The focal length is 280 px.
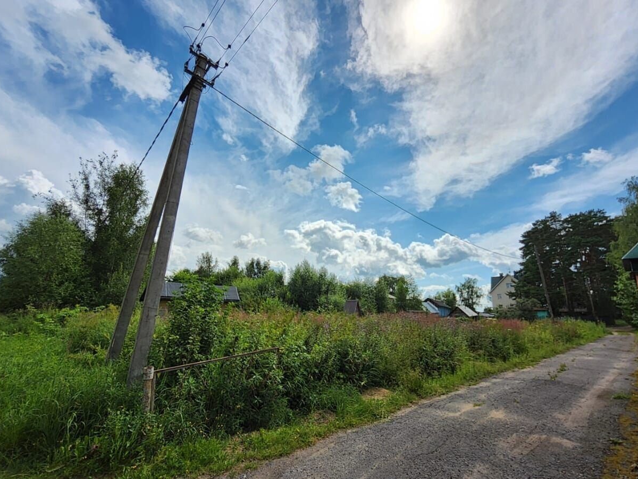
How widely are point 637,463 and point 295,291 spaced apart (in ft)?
67.6

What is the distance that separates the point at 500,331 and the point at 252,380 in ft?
33.5

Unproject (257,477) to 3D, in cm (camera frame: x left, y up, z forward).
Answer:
(61, -233, 269)

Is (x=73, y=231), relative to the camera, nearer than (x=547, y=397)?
No

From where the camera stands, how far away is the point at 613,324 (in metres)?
30.9

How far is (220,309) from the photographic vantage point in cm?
472

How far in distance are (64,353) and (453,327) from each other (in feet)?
34.6

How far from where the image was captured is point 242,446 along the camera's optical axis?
131 inches

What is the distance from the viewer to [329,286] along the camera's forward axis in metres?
23.3

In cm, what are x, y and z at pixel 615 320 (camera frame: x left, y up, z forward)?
(-3524, -968, 3264)

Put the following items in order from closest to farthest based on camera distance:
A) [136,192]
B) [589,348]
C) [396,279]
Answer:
1. [589,348]
2. [136,192]
3. [396,279]

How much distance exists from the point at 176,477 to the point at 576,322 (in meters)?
27.1

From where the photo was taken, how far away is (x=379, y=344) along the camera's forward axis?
6.41 m

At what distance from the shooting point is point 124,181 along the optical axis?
66.1 feet

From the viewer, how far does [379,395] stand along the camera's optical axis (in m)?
5.36

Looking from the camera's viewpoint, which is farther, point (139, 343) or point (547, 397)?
point (547, 397)

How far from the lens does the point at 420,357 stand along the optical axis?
6964mm

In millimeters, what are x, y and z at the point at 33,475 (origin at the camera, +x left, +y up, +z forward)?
(2606, -2153, 2510)

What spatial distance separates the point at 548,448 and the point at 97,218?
25243 mm

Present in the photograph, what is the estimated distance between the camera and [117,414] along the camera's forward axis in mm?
2964

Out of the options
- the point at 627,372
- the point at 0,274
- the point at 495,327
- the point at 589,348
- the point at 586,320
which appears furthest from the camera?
the point at 586,320

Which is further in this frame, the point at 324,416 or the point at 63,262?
the point at 63,262

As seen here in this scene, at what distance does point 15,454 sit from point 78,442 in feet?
1.99
